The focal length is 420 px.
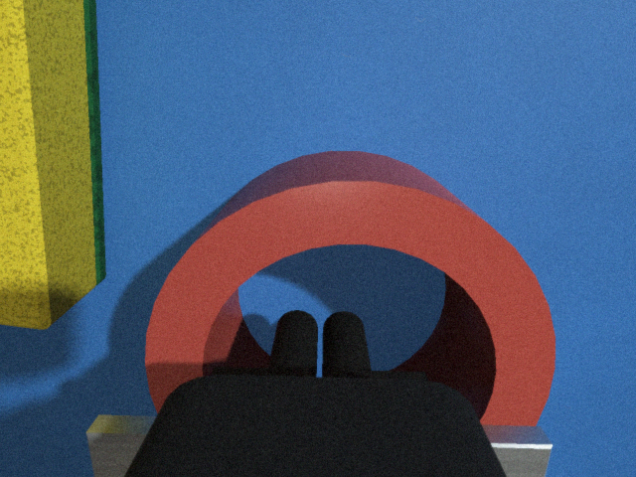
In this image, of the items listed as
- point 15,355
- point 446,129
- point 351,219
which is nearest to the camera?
point 351,219

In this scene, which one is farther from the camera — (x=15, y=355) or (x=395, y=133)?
(x=15, y=355)

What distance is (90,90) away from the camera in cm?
12.7

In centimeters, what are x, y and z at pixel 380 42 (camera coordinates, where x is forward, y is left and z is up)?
(12.7, -1.9, 5.9)

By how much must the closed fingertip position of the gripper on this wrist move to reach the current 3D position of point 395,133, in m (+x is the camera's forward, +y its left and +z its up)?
(0.002, -0.024, 0.064)

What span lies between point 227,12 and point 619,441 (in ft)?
0.72

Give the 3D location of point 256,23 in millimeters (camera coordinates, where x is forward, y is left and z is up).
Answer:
(125, 18, 64)

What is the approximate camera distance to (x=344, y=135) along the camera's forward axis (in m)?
0.14

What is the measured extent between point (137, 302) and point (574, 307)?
6.37 inches

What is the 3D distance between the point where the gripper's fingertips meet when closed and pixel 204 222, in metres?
0.06

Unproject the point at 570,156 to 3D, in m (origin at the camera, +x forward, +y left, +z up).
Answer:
(0.137, -0.082, 0.027)

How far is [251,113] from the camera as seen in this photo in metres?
0.13

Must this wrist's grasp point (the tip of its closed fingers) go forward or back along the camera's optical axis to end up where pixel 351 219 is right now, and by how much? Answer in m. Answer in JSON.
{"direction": "back", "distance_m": 0.038}

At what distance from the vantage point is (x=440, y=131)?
0.14 metres

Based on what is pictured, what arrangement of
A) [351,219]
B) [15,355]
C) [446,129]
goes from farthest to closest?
[15,355]
[446,129]
[351,219]

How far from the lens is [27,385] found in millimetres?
171

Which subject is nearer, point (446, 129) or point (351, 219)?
point (351, 219)

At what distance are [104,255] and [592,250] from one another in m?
0.17

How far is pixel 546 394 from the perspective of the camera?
110 mm

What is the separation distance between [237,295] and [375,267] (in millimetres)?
51

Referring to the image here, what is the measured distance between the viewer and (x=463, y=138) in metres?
0.14

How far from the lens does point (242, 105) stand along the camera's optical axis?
0.13 metres

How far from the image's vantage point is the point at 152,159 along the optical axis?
140 mm

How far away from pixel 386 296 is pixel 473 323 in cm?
3.8

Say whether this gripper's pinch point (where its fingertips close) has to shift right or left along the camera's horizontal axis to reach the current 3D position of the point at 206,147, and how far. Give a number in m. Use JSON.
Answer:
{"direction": "left", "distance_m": 0.037}

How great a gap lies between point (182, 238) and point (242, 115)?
48 millimetres
